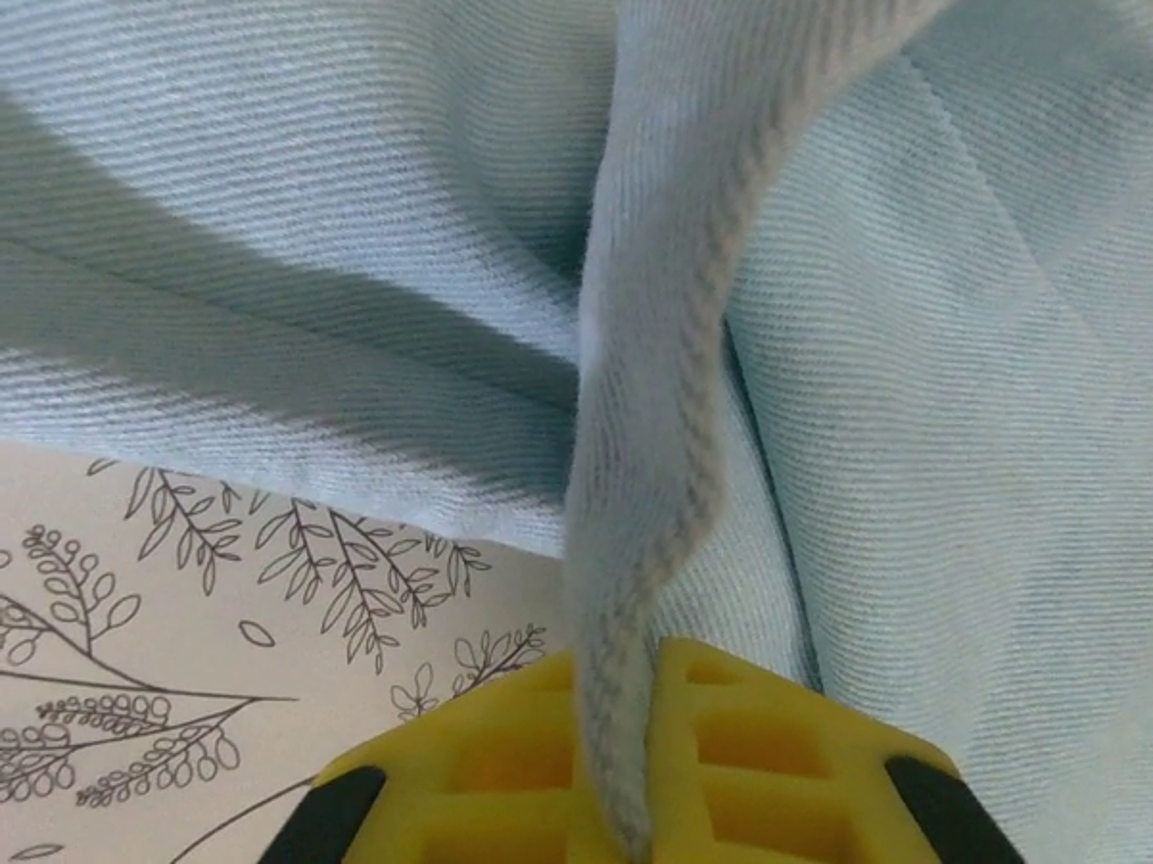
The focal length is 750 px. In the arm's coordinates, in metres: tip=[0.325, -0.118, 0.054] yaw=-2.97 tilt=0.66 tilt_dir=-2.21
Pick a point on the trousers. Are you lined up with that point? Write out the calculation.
Trousers: pixel (960, 327)
Spot straight below the gripper: (519, 603)
Gap right in the image ≈ 0.063 m
Gap up in the image ≈ 0.046 m
Image right, in the arm's axes = (cos(yaw), sin(yaw)) = (cos(-2.97), sin(-2.97)) = (-0.985, -0.171)
Image up, in the arm's axes = (-sin(yaw), cos(yaw)) = (0.171, -0.985)
Move = gap right × image right + gap up × image up = 0.063 × (-0.985, -0.171) + 0.046 × (0.171, -0.985) = (-0.054, -0.056) m
Target = tip + move = (0.325, -0.118) + (-0.054, -0.056) = (0.271, -0.174) m
Distance to move = √((-0.054)² + (-0.056)²) = 0.078 m
Lined up (within 0.02 m)? 0.078 ≥ 0.02, so no
